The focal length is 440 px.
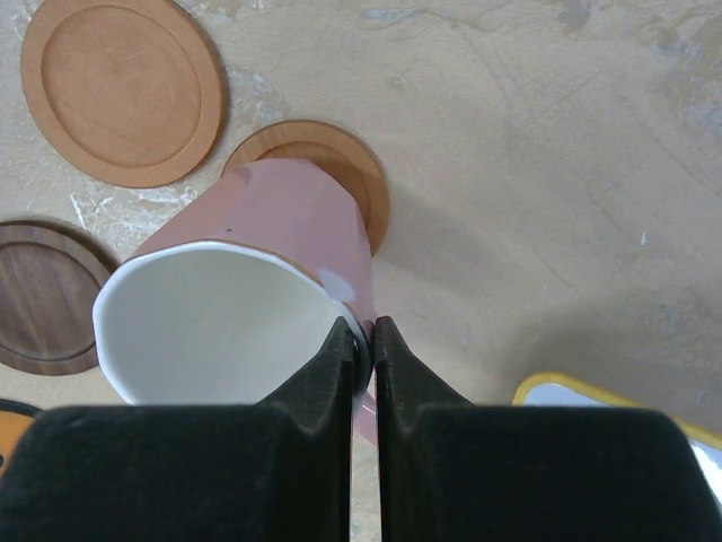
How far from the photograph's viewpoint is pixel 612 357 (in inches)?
11.48

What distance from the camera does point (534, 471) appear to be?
3.1cm

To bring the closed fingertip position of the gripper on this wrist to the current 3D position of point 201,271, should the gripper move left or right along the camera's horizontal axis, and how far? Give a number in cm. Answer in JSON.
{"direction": "left", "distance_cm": 5.9}

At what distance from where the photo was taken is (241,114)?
219 mm

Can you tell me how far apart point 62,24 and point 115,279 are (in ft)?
0.49

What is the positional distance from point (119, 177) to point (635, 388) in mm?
344

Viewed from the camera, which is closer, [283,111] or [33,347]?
[283,111]

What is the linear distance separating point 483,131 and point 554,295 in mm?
110

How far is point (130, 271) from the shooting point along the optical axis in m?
0.12

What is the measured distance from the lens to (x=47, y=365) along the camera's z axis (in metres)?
0.25

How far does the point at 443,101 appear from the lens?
0.23m

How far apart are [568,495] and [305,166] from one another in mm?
198

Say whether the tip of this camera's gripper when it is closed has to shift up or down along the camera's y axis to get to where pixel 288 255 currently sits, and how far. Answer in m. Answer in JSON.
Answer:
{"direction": "up", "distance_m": 0.022}

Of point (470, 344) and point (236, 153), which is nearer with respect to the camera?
point (236, 153)

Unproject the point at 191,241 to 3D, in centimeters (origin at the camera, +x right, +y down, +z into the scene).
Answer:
(-4.7, -0.9, 11.7)

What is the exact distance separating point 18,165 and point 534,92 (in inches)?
10.39

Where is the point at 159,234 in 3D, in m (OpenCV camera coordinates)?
(-0.061, -0.012, 0.128)

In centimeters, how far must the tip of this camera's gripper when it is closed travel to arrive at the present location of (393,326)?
2.1

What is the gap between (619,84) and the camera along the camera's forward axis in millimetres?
232

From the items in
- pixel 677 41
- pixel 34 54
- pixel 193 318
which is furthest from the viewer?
pixel 677 41

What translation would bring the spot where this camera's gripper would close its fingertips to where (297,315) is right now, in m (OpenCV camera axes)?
(-0.029, 0.001, 0.038)

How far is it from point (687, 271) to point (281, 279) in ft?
0.83

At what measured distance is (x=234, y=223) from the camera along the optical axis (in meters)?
0.13

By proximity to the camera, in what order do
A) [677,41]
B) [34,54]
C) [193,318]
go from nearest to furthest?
[193,318], [34,54], [677,41]

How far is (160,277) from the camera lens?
0.470ft

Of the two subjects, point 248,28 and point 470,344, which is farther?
point 470,344

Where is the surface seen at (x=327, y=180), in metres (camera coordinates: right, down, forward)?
(-0.020, -0.046, 0.212)
